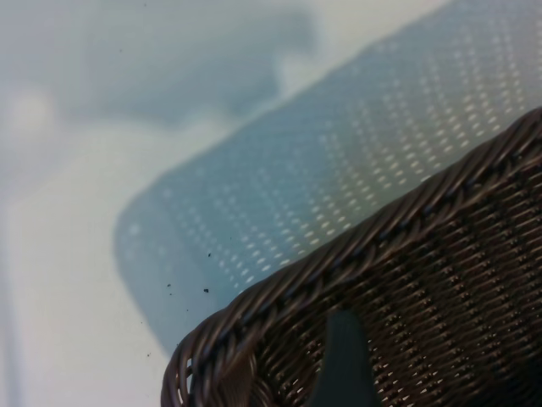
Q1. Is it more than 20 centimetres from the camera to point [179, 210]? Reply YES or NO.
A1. YES

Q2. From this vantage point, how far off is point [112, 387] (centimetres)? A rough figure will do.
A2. 23

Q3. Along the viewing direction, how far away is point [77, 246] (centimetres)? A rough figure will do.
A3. 23

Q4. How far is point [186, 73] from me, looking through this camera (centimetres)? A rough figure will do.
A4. 24

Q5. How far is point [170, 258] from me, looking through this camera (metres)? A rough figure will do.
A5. 0.24

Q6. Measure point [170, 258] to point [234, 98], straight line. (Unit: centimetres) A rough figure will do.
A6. 9

